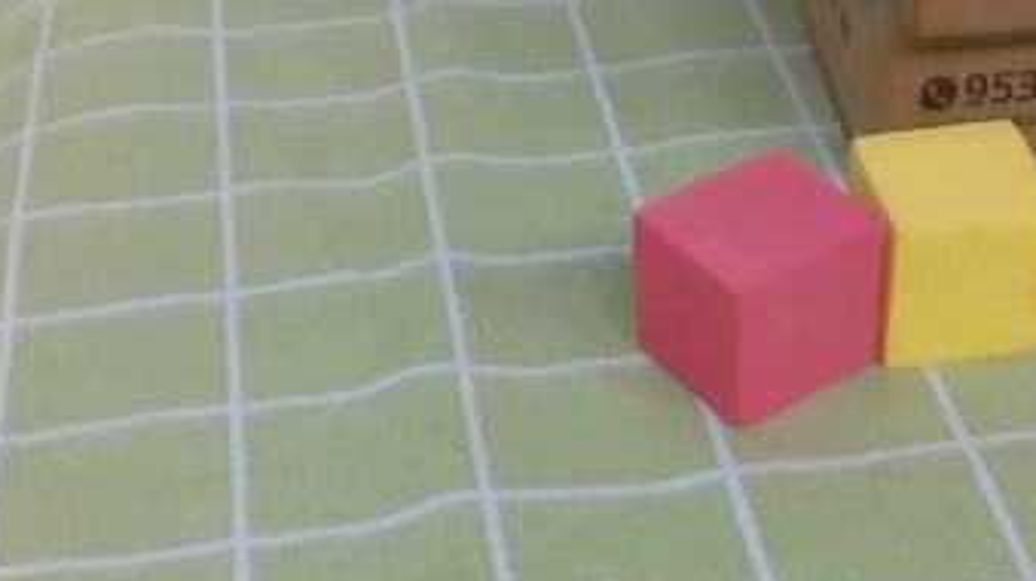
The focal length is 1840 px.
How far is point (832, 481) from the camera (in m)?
0.37
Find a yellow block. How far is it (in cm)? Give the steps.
Location: (976, 218)
Edge pixels: (948, 125), (977, 356)
Span in the image = sqrt((977 - 948)^2 + (356 - 125)^2) = 233 px
Real span: about 5.0 cm
Depth = focal length * real span / span in the image = 1840 * 5.0 / 233 = 39.5 cm
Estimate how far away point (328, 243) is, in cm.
43.9
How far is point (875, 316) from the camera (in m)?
0.39
